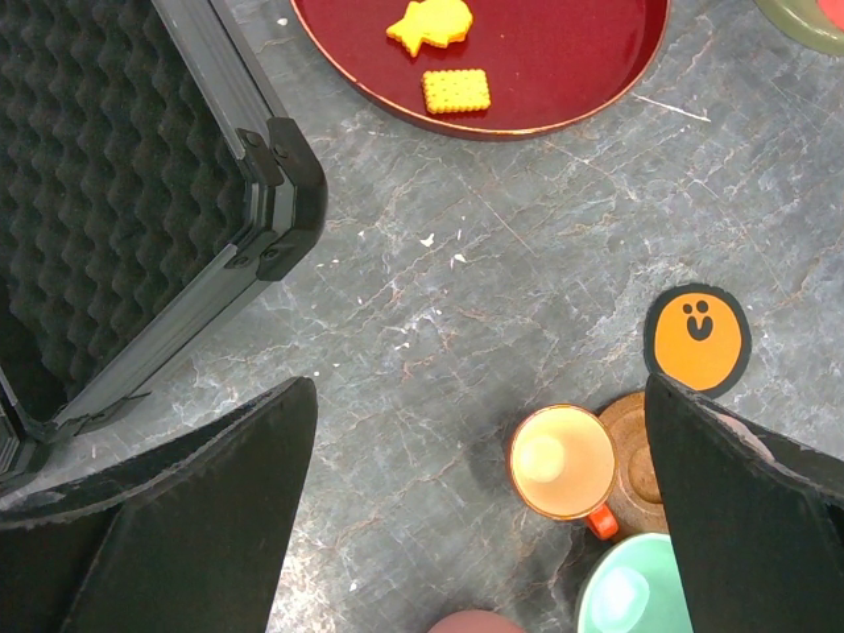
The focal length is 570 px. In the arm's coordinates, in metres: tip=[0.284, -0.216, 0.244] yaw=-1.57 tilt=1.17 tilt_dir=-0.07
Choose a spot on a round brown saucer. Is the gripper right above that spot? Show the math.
Round brown saucer: at (637, 497)
Where the gripper would land: (428, 445)
Error right in the picture ≈ 0.138 m
Error up in the picture ≈ -0.035 m
Picture right, in the arm's axes = (cos(yaw), sin(yaw)) = (cos(-1.57), sin(-1.57)) = (0.001, -1.000)
Picture up, in the arm's axes = (-sin(yaw), cos(yaw)) = (1.000, 0.001)
Move = error right × picture right + error up × picture up = 0.138 × (0.001, -1.000) + (-0.035) × (1.000, 0.001) = (-0.035, -0.138) m
New position = tip + move = (0.284, -0.216) + (-0.035, -0.138) = (0.249, -0.354) m
Distance to move = √((-0.035)² + (-0.138)²) = 0.142 m
Lined up (within 0.02 m)? 0.142 ≥ 0.02, so no
